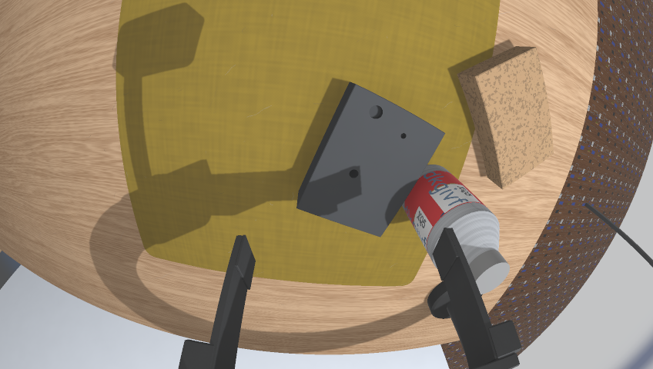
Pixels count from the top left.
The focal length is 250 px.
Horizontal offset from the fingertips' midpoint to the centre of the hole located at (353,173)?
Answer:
0.016 m
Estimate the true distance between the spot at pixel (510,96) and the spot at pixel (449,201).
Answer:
0.113 m
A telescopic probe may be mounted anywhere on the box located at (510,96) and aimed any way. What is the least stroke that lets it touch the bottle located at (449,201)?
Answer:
0.041 m
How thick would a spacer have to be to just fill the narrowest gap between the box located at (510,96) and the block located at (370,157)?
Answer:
0.044 m
